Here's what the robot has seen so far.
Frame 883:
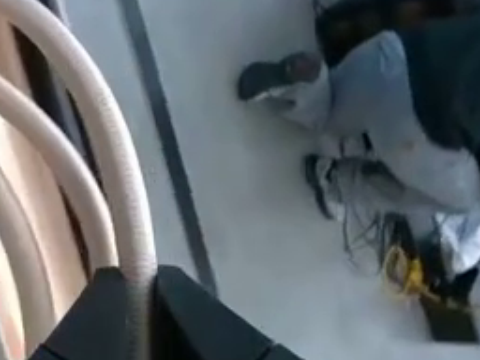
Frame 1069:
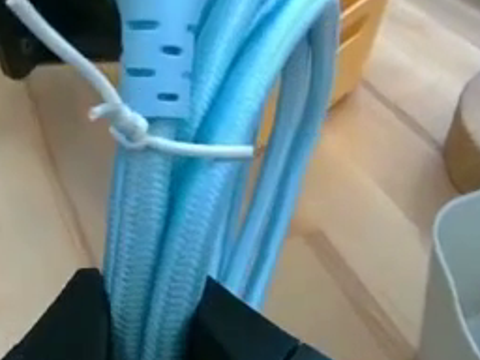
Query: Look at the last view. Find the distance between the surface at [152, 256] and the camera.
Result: 0.09 m
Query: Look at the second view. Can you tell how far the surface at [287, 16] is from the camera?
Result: 0.10 m
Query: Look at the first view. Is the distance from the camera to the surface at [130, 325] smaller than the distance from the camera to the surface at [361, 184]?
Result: yes
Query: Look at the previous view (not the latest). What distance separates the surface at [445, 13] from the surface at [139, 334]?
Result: 2.66 m
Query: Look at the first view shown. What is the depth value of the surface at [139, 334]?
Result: 0.10 m
